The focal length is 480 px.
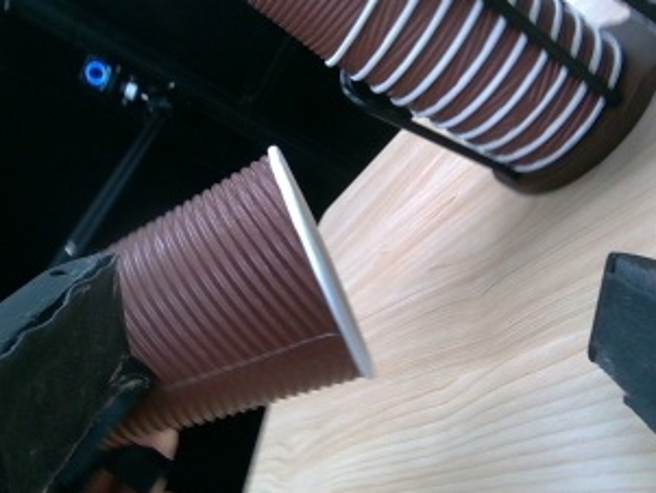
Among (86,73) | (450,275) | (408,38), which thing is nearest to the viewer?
(408,38)

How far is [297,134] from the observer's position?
153.5 centimetres

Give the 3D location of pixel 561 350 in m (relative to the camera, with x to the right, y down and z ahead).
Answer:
(0.107, 0.047, 0.219)

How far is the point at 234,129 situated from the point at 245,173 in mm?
1400

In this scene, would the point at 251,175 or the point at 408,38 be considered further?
the point at 408,38

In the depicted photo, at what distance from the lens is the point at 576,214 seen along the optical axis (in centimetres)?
24.8

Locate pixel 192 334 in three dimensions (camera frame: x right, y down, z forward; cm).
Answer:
(-4.0, 2.6, 13.9)

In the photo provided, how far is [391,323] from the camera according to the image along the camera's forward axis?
377 millimetres

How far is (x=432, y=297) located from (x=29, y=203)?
1.383m

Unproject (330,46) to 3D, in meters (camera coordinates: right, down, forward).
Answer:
(0.001, -0.102, 0.241)

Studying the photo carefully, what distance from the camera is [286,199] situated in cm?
13.8

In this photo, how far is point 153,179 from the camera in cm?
138.7

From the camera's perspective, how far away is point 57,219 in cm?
136.5

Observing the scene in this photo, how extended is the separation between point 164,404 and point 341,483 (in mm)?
229

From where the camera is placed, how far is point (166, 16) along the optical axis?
131.7 cm

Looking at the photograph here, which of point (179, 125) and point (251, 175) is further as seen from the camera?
point (179, 125)

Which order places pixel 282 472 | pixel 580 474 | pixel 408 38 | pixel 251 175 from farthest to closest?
1. pixel 282 472
2. pixel 408 38
3. pixel 580 474
4. pixel 251 175

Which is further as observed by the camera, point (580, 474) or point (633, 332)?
point (580, 474)

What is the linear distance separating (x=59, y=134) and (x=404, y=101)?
1360 mm

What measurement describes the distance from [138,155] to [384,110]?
1208 millimetres

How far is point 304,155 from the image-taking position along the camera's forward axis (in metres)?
1.540

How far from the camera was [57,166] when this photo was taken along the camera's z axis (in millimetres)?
1340
